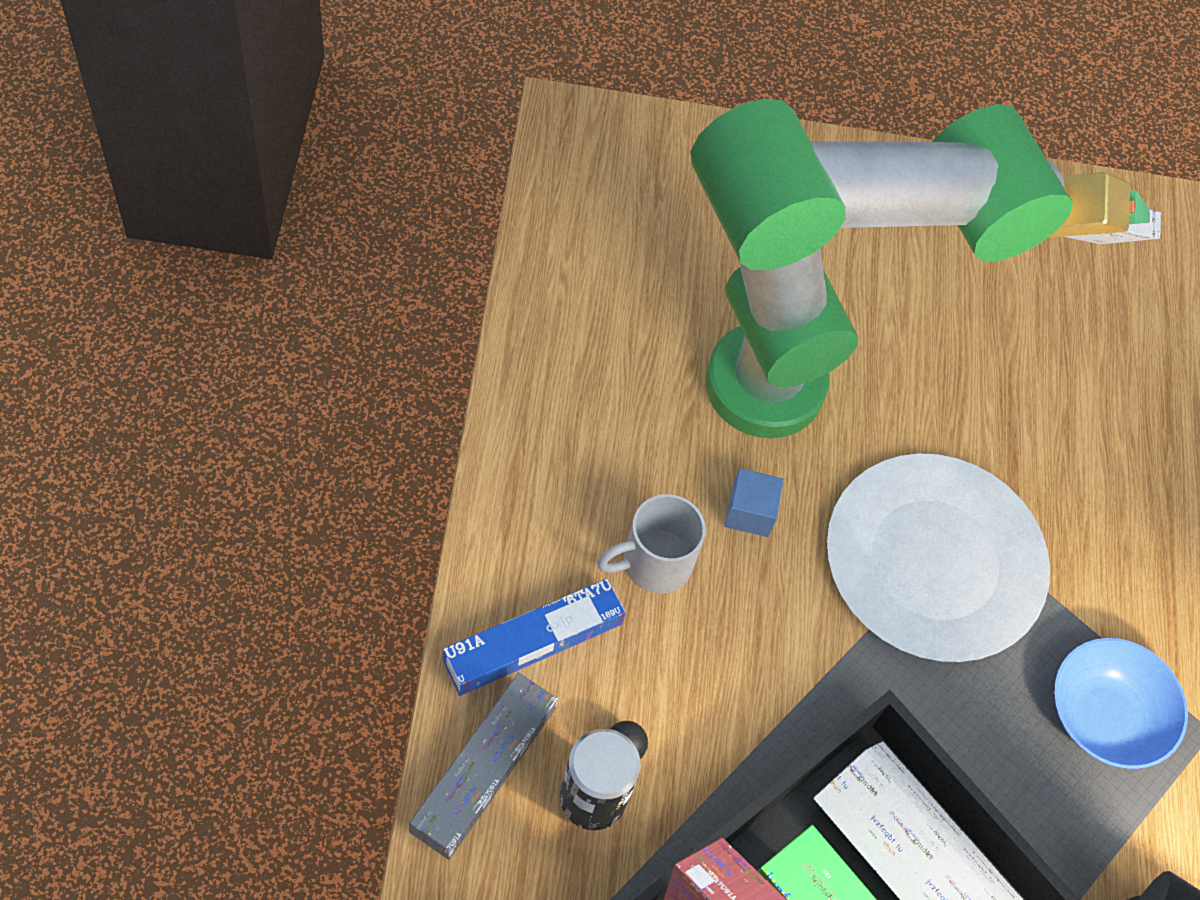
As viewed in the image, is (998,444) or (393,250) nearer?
(998,444)

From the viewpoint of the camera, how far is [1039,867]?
1529 millimetres

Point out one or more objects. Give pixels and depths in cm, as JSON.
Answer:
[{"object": "mug", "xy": [663, 537], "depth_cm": 172.8}]

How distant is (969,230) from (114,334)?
155.8cm

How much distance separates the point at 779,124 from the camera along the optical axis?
55.88 inches

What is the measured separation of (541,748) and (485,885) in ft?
0.47

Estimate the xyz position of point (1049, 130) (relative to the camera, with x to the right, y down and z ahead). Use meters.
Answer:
(0.831, -0.591, 3.004)

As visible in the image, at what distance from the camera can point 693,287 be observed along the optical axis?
1.88m

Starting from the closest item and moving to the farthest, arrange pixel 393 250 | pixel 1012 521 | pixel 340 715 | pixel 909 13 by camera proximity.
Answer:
pixel 1012 521, pixel 340 715, pixel 393 250, pixel 909 13

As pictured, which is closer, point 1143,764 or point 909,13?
point 1143,764

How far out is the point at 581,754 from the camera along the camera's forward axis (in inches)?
58.61

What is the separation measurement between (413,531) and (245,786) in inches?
18.12

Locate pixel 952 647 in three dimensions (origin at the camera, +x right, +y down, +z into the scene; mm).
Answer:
(367, 205, 1691)

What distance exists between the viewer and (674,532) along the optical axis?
1.73 metres

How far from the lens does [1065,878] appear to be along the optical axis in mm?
1604

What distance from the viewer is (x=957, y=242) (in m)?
1.95

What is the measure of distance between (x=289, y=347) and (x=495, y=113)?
59.7 centimetres

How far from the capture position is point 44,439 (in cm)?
252.2
